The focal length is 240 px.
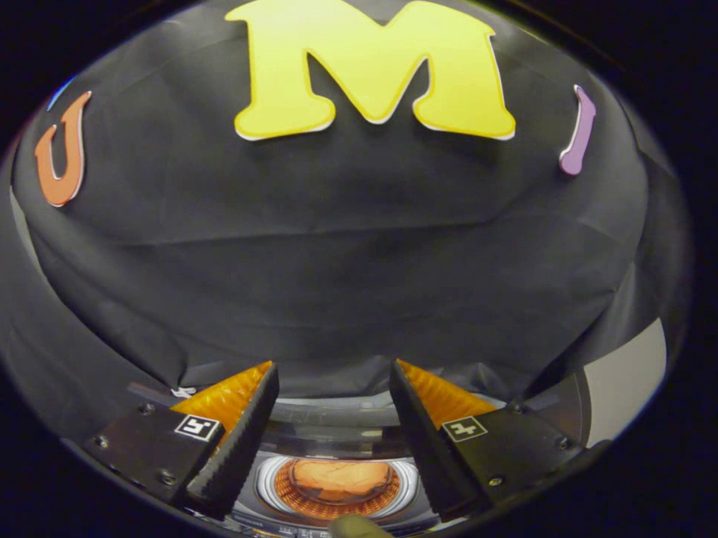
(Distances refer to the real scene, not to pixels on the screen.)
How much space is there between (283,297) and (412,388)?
1.349ft

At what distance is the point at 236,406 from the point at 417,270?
41.4 cm

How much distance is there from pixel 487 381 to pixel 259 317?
0.926 m

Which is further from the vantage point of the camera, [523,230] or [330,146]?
[523,230]

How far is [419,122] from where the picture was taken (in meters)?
0.245

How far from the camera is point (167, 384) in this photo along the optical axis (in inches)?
25.19

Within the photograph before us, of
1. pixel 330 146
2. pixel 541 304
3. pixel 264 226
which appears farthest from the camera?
pixel 541 304

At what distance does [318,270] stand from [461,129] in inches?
13.86

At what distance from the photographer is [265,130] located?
0.758ft

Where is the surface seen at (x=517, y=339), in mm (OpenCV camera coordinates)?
(611, 301, 729)

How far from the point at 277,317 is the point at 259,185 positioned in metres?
0.357

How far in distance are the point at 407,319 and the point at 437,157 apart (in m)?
0.433

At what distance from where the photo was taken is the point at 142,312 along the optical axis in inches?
18.65

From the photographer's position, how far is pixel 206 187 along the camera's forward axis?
28.0 centimetres

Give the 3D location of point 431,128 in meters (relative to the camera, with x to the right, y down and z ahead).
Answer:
(0.097, -0.206, 0.247)

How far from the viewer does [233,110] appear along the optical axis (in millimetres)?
202

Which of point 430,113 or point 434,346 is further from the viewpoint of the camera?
point 434,346

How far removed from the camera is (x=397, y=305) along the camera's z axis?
531 millimetres

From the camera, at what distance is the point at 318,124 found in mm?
235

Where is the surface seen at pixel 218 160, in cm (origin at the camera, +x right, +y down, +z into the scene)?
(-18.7, -17.2, 25.3)

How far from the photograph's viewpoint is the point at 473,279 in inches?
19.51

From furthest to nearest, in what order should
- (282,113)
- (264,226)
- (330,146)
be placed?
(264,226) → (330,146) → (282,113)

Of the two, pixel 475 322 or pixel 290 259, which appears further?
pixel 475 322
